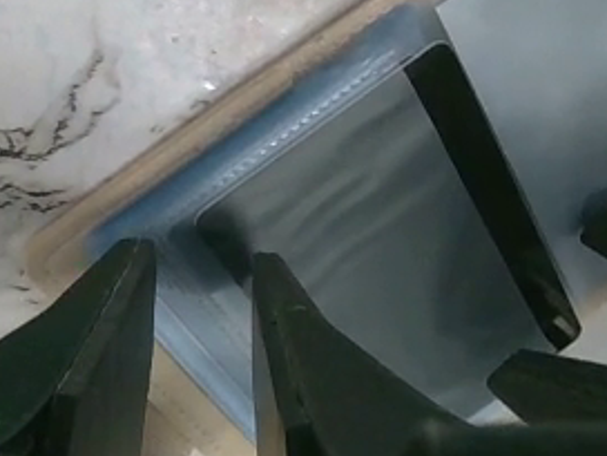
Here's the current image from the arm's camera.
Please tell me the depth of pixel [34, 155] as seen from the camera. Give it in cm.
14.6 centimeters
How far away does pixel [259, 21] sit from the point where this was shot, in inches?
5.9 inches
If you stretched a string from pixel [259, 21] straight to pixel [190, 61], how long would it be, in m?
0.014 meters
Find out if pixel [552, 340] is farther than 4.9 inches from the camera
Yes
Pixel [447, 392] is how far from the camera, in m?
0.206 meters
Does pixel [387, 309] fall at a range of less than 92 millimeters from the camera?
No
